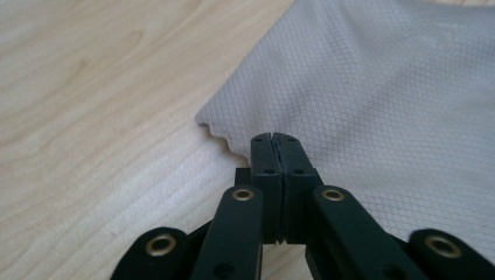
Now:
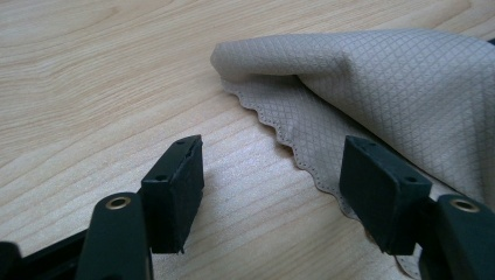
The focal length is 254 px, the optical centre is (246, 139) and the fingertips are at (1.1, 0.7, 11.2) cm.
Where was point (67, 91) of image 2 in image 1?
[59, 166]
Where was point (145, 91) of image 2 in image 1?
[132, 153]
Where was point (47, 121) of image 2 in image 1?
[49, 202]
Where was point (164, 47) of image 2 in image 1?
[140, 99]
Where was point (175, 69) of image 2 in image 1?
[156, 124]
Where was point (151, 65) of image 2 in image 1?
[132, 124]
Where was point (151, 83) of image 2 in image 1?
[136, 143]
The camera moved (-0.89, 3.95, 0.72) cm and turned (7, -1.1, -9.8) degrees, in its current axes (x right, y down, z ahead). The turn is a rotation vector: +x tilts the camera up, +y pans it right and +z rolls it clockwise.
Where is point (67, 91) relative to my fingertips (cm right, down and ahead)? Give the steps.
In image 1: (59, 166)
Lens distortion: small
Corrected for the turn = (59, 166) rotated by (-7, 1.1, 9.8) degrees = (60, 165)
Disparity in y = 165 - 91 = 74 px
Pixels from centre = 165 - 139 = 26 px
Depth = (focal length · move down - pixels from centre · move ahead) / disparity = (254 · 3.95 - 26 · 0.72) / 74 = (1003.3 - 18.72) / 74 = 984.58 / 74 = 13.3 cm
Right of the camera ≈ -9.5 cm
Down from the camera ≈ -2.6 cm
Offset = (right, down, depth) - fingertips = (-9.5, -2.6, 13.3) - (1.1, 0.7, 11.2) = (-10.6, -3.3, 2.1) cm
Between the fingers? no
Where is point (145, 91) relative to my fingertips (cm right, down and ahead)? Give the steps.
In image 1: (132, 153)
Lens distortion: small
Corrected for the turn = (132, 153) rotated by (-7, 1.1, 9.8) degrees = (133, 165)
Disparity in y = 165 - 91 = 74 px
Pixels from centre = 165 - 139 = 26 px
Depth = (focal length · move down - pixels from centre · move ahead) / disparity = (254 · 3.95 - 26 · 0.72) / 74 = (1003.3 - 18.72) / 74 = 984.58 / 74 = 13.3 cm
Right of the camera = (x - centre x) · depth / focal length = (145 - 246) · 13.3 / 254 = -5.3 cm
Down from the camera = (y - centre y) · depth / focal length = (91 - 139) · 13.3 / 254 = -2.5 cm
Offset = (right, down, depth) - fingertips = (-5.3, -2.5, 13.3) - (1.1, 0.7, 11.2) = (-6.4, -3.2, 2.1) cm
Between the fingers? no
